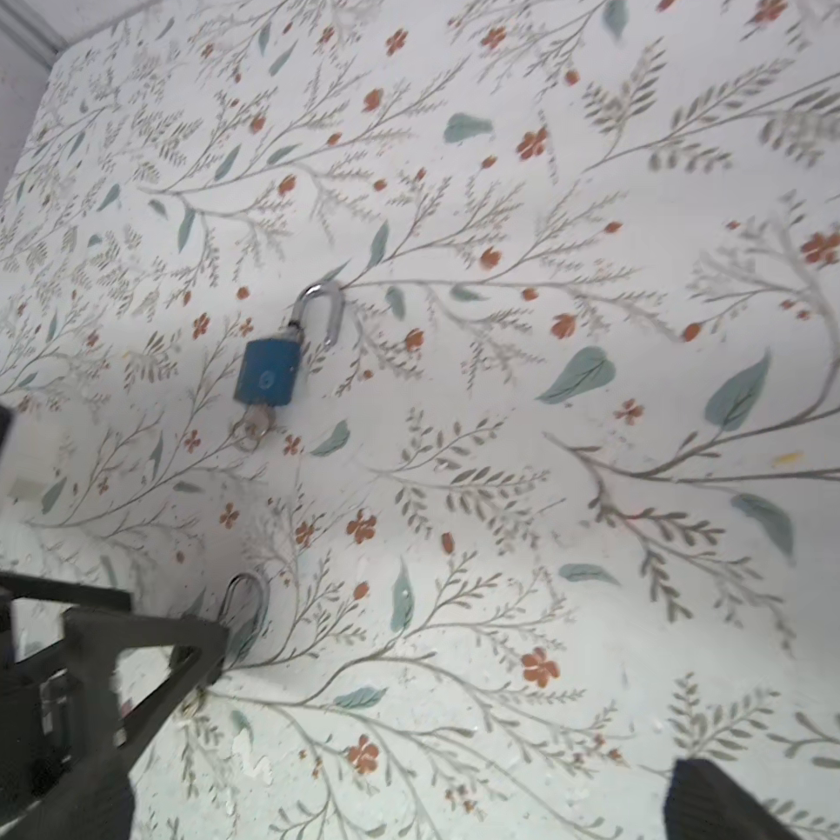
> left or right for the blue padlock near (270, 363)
The answer is left.
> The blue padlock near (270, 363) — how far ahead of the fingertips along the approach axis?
Approximately 26.0 cm.
